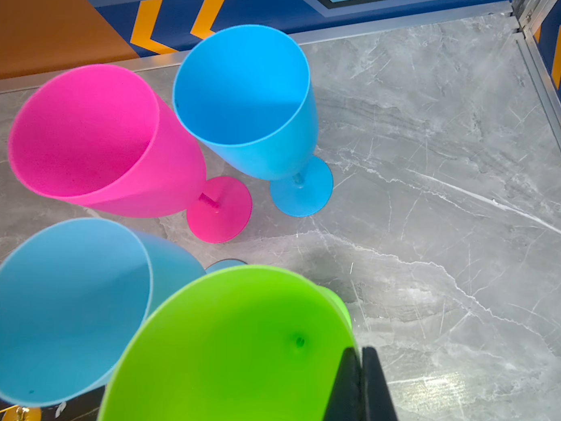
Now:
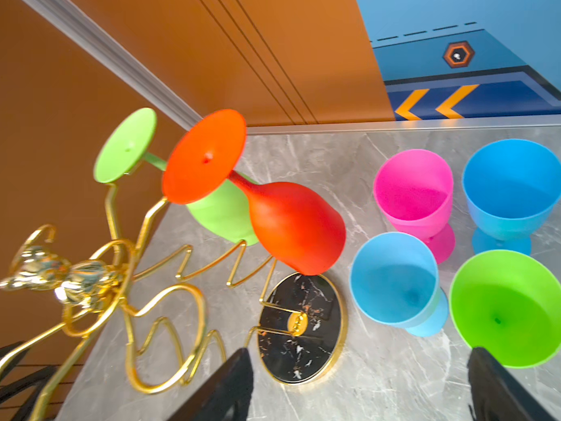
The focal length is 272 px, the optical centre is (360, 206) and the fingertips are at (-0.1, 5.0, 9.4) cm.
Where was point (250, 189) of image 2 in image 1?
out of view
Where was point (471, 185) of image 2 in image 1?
[188, 110]
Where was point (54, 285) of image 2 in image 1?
out of view
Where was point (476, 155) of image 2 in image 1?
[186, 61]
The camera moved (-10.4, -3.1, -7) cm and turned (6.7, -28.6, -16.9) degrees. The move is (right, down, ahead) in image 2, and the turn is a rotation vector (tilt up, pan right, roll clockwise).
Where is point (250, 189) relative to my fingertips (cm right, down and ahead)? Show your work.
In image 1: out of view, so can't triangulate
Estimated depth ≈ 23.4 cm
Right of the camera ≈ -9.5 cm
Down from the camera ≈ -1.3 cm
Offset = (right, down, depth) - fingertips = (-9.5, -1.3, 23.4) - (-0.1, 5.0, 9.4) = (-9.4, -6.3, 14.0) cm
Between the fingers? no
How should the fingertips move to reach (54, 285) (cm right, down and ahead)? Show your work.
In image 1: out of view, so can't triangulate
Estimated depth ≈ 17.6 cm
Right of the camera ≈ -19.8 cm
Down from the camera ≈ 4.9 cm
Offset = (right, down, depth) - fingertips = (-19.8, 4.9, 17.6) - (-0.1, 5.0, 9.4) = (-19.7, -0.1, 8.2) cm
Between the fingers? no
